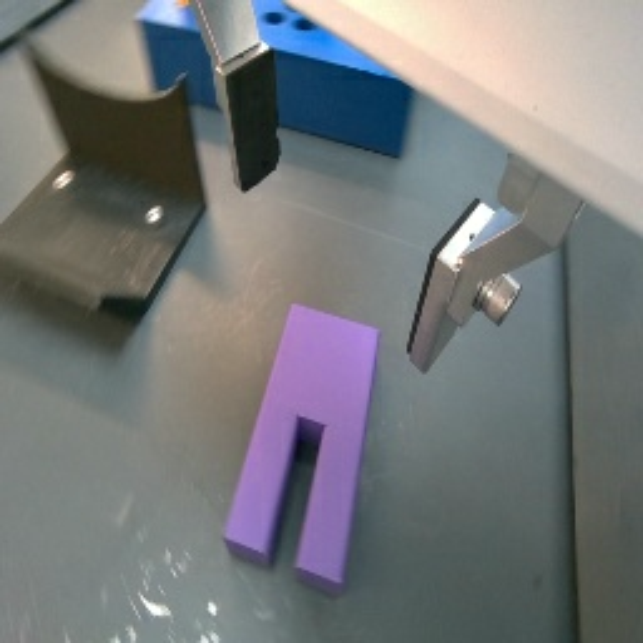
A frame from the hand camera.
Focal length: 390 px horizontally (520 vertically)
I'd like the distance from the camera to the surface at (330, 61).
Roughly 11.5 in.
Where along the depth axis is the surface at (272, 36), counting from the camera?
Roughly 12.0 in.
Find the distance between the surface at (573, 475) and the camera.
Roughly 7.7 in.
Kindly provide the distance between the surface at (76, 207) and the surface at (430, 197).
Roughly 10.2 in.
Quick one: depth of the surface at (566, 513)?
Roughly 7.6 in.
